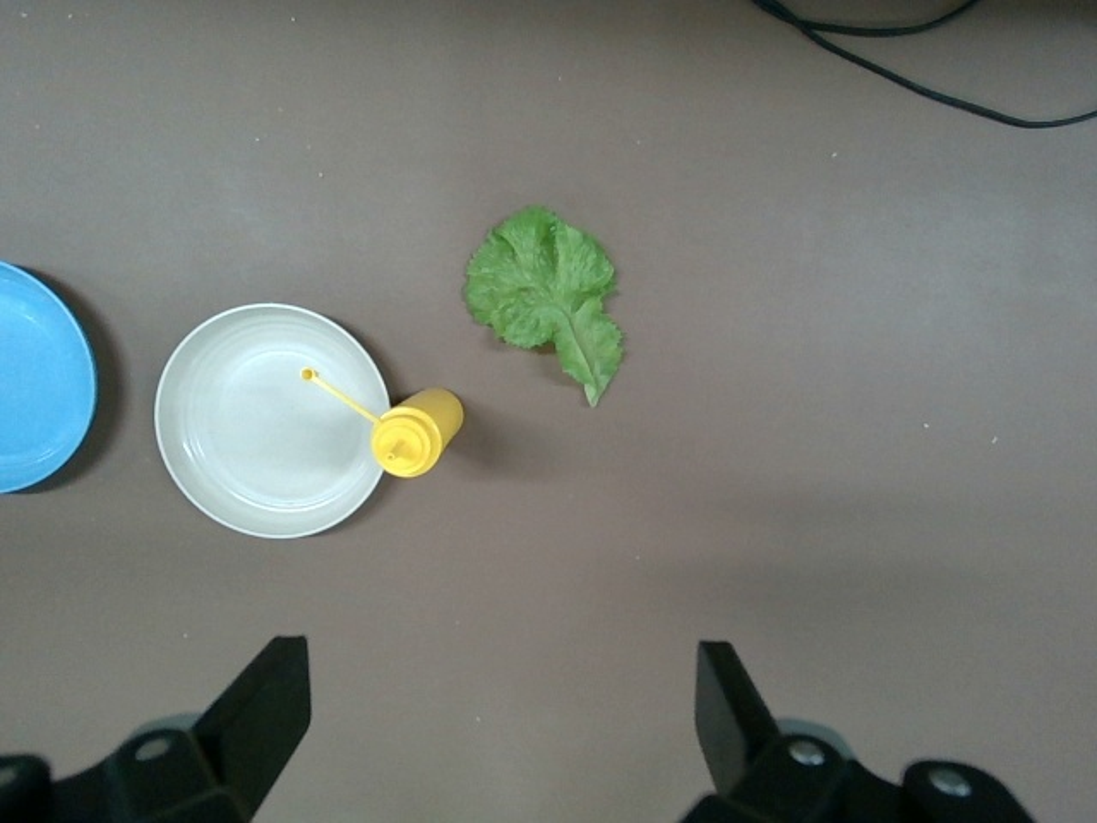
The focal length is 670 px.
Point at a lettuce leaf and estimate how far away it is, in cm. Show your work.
Location: (544, 297)
Opposite edges: (482, 242), (622, 343)
Apparent span = √((622 - 482)² + (343 - 242)²) = 173 px
Physical span ≈ 14.6 cm
Depth = focal length × physical span / apparent span = 670 × 14.6 / 173 = 56.5 cm
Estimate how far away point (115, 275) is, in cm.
55.9
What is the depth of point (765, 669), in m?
0.616
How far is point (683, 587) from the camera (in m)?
0.604
